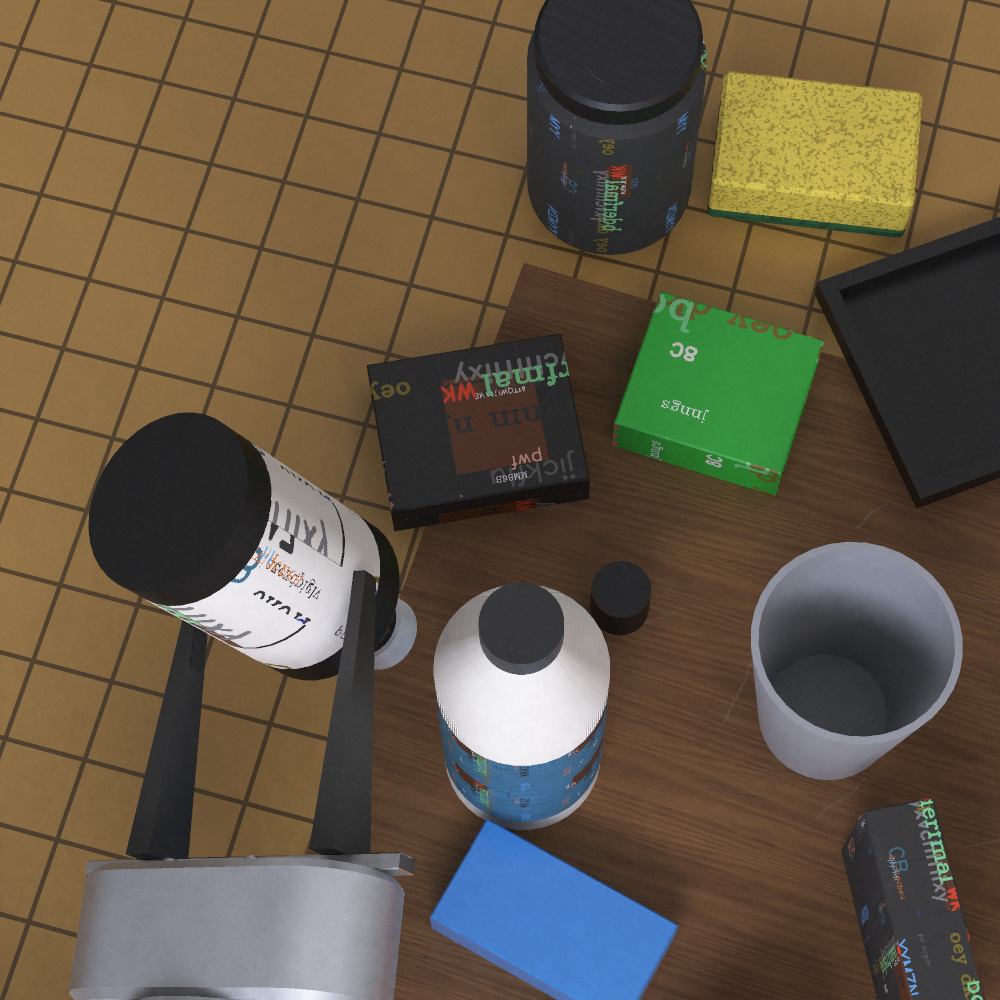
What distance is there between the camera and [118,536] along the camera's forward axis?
839 mm

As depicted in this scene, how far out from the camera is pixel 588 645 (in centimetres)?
87.7

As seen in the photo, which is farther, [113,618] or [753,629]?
[113,618]

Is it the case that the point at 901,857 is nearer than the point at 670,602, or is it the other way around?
the point at 901,857

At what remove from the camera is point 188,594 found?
2.709 feet

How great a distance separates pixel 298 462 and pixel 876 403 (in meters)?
0.253

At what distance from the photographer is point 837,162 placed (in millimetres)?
1064

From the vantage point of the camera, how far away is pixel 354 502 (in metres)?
1.046

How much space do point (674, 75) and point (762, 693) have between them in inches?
9.91

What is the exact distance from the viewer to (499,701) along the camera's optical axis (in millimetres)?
862

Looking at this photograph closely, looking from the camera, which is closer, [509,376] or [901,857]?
[901,857]

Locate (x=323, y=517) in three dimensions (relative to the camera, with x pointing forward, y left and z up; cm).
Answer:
(86.4, 6.3, -0.6)

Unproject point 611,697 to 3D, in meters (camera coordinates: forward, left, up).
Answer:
(1.013, -0.047, -0.083)

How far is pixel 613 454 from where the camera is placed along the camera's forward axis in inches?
41.41

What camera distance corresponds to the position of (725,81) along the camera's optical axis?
1.081 meters

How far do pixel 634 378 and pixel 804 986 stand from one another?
265mm

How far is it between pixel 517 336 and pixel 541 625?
0.860ft
